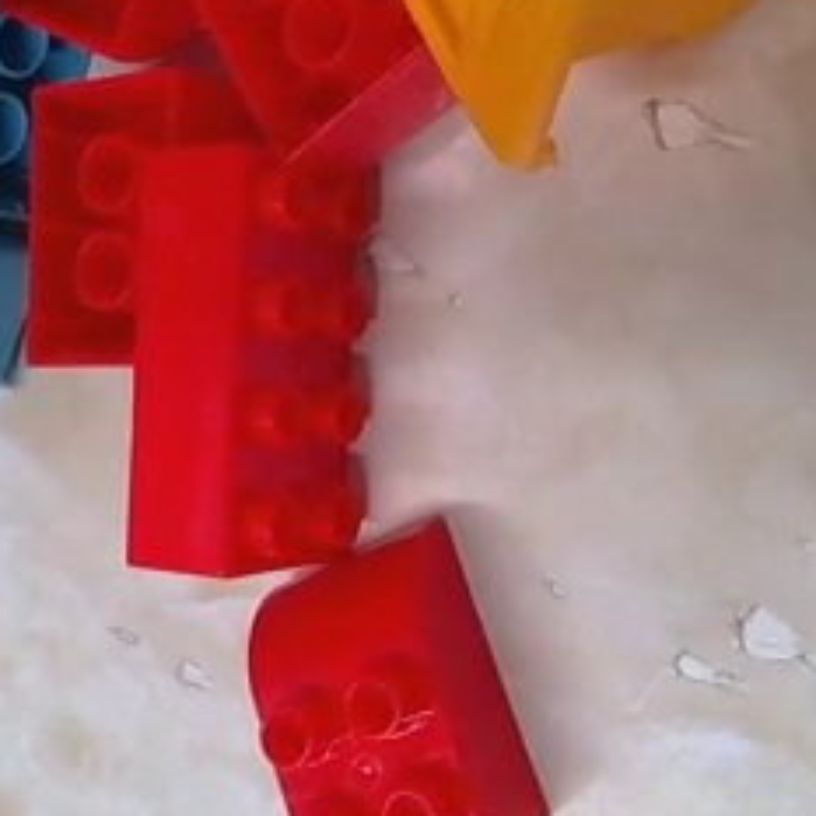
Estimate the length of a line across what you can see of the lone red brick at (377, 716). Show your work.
Physical span ≈ 3.6 cm
Opposite edges: (268, 756), (499, 673)
Span in the image = √((499 - 268)² + (756 - 673)²) = 245 px
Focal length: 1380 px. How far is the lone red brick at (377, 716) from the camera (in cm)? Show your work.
Depth = focal length × physical span / span in the image = 1380 × 3.6 / 245 = 20.3 cm
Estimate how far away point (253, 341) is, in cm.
20.2
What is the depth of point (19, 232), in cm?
25.6
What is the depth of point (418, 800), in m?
0.189
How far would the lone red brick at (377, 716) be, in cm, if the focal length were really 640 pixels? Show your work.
Depth = focal length × physical span / span in the image = 640 × 3.6 / 245 = 9.4 cm
